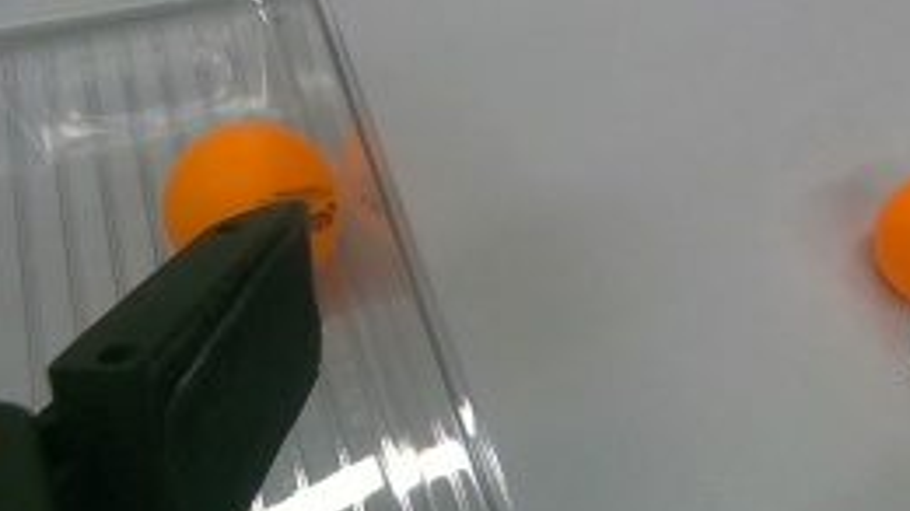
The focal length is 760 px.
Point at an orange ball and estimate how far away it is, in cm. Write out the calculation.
Location: (250, 166)
Edges: (167, 180), (338, 194)
Apparent span = sqrt((338 - 167)^2 + (194 - 180)^2) = 172 px
Actual span: about 4.0 cm
Depth = focal length * actual span / apparent span = 760 * 4.0 / 172 = 17.7 cm
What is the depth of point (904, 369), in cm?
21.3
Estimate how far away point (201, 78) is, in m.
0.227
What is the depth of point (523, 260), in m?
0.212
